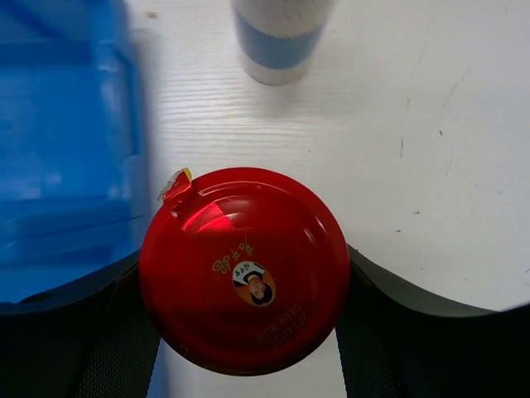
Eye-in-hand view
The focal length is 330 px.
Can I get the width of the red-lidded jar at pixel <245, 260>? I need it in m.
0.066 metres
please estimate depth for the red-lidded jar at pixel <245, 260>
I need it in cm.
10.0 centimetres
